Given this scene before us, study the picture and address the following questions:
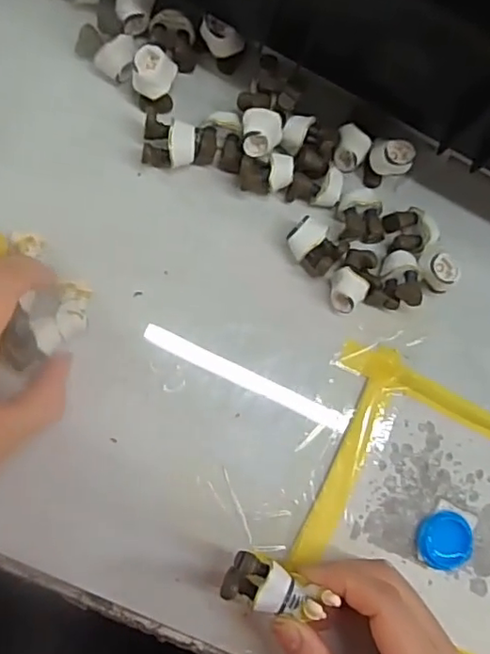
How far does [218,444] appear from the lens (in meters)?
0.299

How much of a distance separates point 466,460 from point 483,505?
26mm

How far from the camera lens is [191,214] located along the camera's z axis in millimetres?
316

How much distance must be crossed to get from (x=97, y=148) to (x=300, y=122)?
104 mm

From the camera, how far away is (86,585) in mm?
283

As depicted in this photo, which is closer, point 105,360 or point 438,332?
point 105,360

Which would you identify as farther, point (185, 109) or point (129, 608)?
point (185, 109)

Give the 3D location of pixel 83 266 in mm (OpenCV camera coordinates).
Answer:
(-80, -30, 301)

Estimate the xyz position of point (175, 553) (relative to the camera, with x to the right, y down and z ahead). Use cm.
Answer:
(-3.5, 11.2, 28.8)

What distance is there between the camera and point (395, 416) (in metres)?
0.312

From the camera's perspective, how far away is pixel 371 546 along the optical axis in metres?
0.299

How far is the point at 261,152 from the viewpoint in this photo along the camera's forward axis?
311mm

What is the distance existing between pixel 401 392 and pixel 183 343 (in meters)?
0.118

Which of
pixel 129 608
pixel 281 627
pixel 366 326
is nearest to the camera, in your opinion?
pixel 281 627

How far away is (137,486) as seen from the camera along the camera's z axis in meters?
0.291

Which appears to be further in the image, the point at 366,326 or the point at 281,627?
the point at 366,326

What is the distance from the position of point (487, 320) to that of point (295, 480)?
141 mm

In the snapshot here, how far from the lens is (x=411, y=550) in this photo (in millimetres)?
302

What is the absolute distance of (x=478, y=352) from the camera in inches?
13.10

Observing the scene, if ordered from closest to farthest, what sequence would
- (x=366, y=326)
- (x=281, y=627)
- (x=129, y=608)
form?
(x=281, y=627) < (x=129, y=608) < (x=366, y=326)

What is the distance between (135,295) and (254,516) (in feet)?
0.415

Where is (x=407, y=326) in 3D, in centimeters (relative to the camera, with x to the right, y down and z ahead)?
(8.8, 0.0, 32.3)

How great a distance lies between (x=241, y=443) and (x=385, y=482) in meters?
0.079
